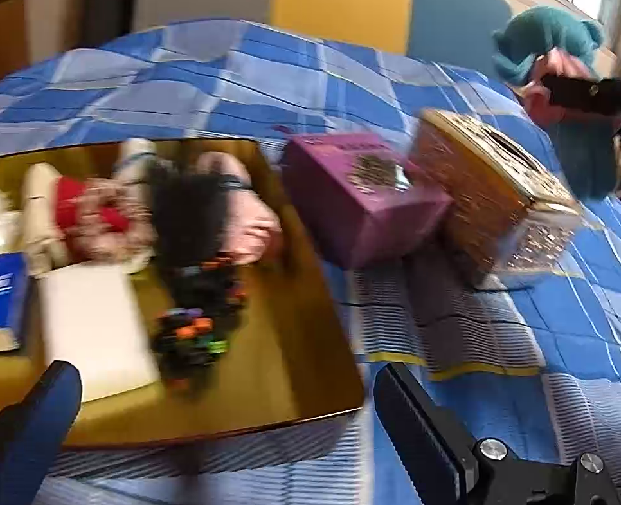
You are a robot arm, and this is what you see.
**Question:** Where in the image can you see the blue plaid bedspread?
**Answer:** (520, 338)

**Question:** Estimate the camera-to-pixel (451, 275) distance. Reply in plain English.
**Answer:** The camera is separated from pixel (451, 275) by 13.4 in.

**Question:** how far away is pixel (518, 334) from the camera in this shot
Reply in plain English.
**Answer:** The distance from the camera to pixel (518, 334) is 11.7 in.

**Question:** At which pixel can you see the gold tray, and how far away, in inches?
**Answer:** (295, 383), 9.0 in

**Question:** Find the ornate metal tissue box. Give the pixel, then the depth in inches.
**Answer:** (494, 203), 11.9 in

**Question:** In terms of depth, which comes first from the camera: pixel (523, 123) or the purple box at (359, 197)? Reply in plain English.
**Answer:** Depth-wise, of pixel (523, 123) and the purple box at (359, 197), the nearer is the purple box at (359, 197).

